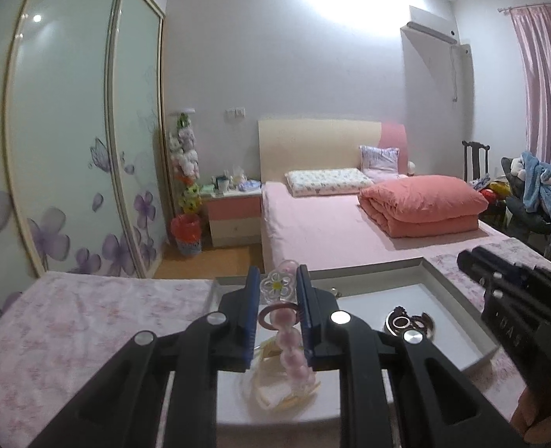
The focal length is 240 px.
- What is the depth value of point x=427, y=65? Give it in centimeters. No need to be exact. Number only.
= 183
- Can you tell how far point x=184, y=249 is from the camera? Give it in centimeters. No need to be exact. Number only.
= 185
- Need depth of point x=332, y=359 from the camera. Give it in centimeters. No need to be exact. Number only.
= 7
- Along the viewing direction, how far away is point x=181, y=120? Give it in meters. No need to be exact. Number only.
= 1.75
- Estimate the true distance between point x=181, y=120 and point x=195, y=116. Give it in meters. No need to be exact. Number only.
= 0.19
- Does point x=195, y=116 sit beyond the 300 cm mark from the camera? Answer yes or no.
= No.
